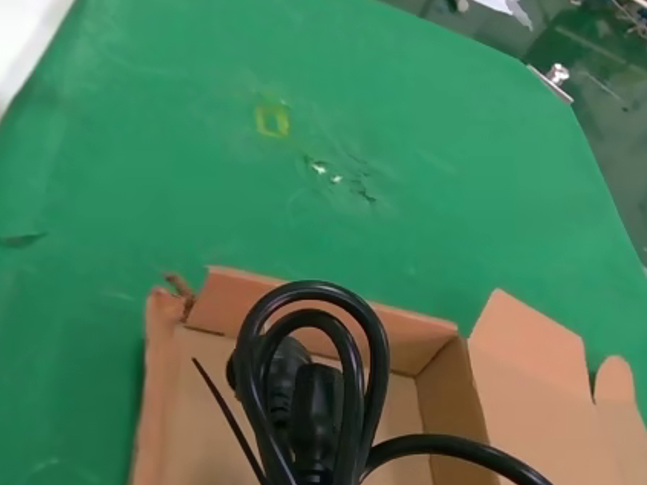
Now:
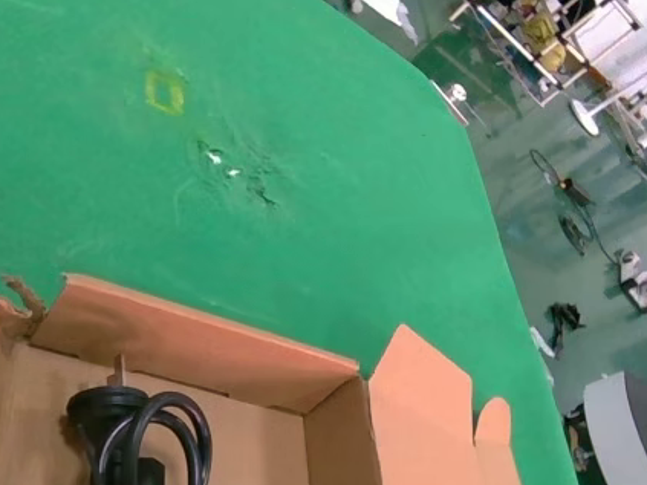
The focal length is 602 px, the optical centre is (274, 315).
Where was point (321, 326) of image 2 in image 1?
[428, 301]
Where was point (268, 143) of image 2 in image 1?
[367, 149]
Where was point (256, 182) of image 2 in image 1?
[357, 184]
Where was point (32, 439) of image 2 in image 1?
[193, 396]
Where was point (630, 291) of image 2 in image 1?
out of view
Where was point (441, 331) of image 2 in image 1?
[552, 299]
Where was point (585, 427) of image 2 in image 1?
out of view
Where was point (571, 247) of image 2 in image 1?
out of view
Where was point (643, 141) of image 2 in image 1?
out of view
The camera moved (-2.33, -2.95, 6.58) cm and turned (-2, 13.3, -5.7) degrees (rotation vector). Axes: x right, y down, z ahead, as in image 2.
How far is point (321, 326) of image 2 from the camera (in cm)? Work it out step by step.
Match in image 1: (428, 301)
Lens distortion: small
Without the rotation = (428, 301) rotated by (2, -13.3, 5.7) degrees = (287, 289)
Parallax in y = 289 - 326 = -37 px
Pixels from centre = 289 - 315 = -26 px
Depth = (focal length * move down - pixels from centre * move ahead) / parallax = (602 * (-2.95) - (-26) * 6.58) / (-37) = (-1775.9 - (-171.08)) / (-37) = -1604.82 / (-37) = 43.4 cm
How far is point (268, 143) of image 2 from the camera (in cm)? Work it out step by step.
Match in image 1: (367, 149)
Lens distortion: small
Without the rotation = (367, 149) rotated by (2, -13.3, 5.7) degrees = (244, 131)
Parallax in x = 244 - 268 = -24 px
Pixels from centre = 244 - 274 = -30 px
Depth = (focal length * move right - pixels from centre * move ahead) / parallax = (602 * (-2.33) - (-30) * 6.58) / (-24) = (-1402.66 - (-197.4)) / (-24) = -1205.26 / (-24) = 50.2 cm
